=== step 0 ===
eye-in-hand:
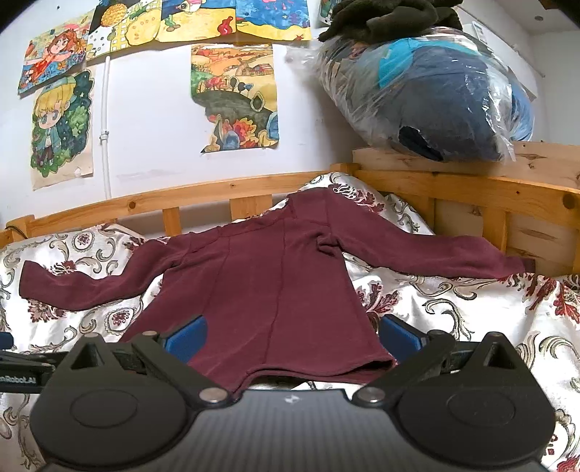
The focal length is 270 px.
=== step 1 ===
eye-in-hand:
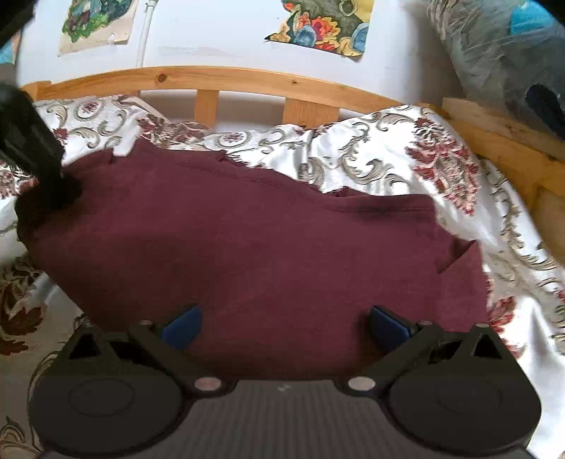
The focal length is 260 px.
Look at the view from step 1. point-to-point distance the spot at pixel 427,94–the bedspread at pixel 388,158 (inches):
16.1
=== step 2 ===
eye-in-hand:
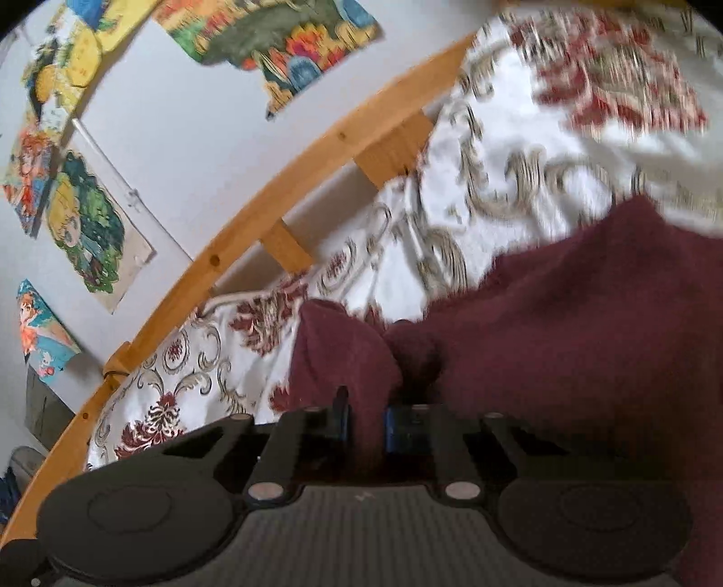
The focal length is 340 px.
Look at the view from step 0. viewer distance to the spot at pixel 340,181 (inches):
25.1
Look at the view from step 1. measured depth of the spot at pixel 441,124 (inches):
14.9
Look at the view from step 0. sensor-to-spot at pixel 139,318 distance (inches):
14.4
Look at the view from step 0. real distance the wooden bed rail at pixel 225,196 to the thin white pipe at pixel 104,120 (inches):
18.1
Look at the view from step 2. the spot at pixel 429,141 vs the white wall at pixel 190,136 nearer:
spot at pixel 429,141
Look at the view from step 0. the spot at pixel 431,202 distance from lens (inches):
20.4
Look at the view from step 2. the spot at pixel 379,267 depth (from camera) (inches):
12.2
